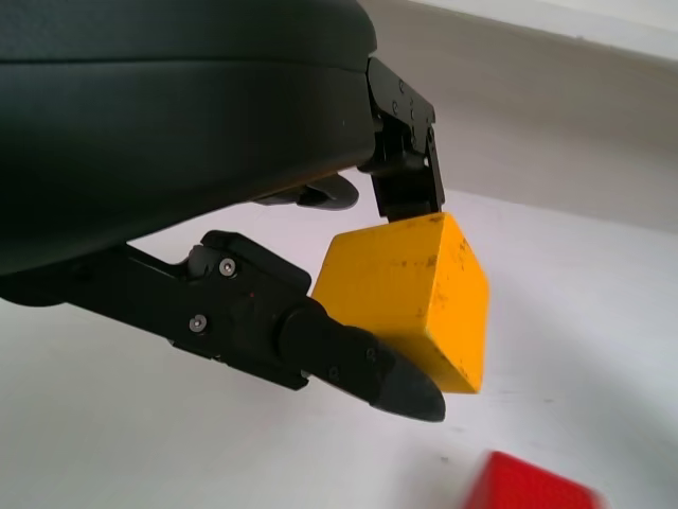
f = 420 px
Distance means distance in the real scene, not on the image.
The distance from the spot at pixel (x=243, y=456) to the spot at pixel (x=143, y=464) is 0.046 m.
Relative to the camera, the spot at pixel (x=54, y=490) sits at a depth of 0.176 m.
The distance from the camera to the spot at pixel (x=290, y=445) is 0.217 m.
